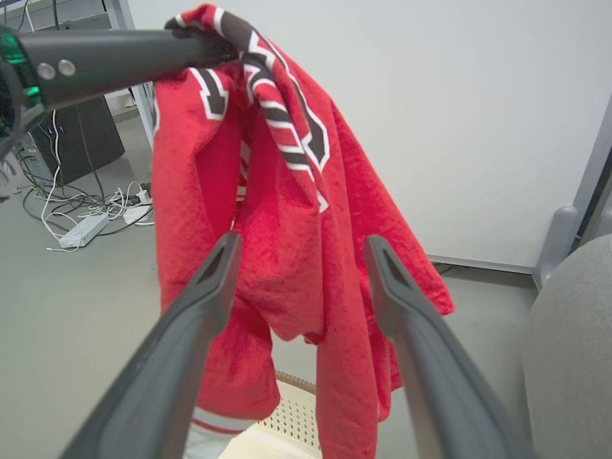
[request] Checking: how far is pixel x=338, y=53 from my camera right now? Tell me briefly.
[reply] Seen from the camera, pixel x=338, y=53 lies at a depth of 591 mm.
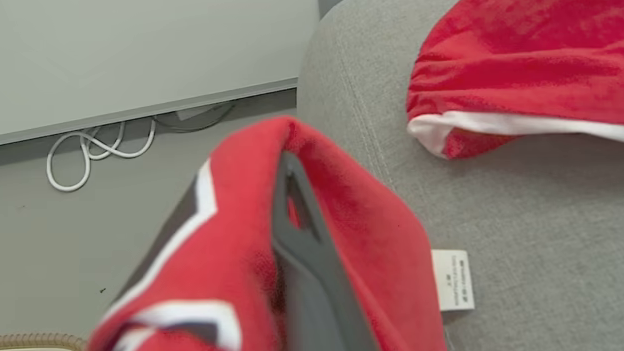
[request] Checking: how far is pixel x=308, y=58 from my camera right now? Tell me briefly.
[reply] Seen from the camera, pixel x=308, y=58 lies at a depth of 464 mm.
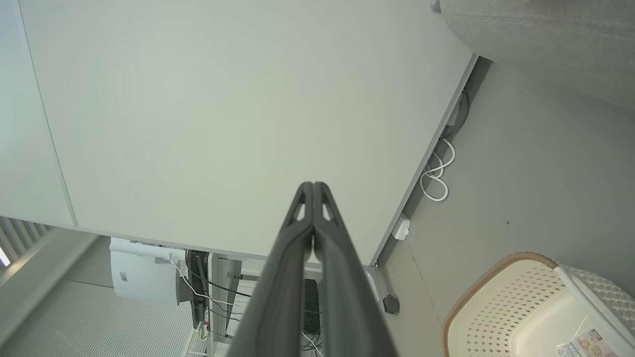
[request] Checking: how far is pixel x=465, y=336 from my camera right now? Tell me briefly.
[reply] Seen from the camera, pixel x=465, y=336 lies at a depth of 448 mm.
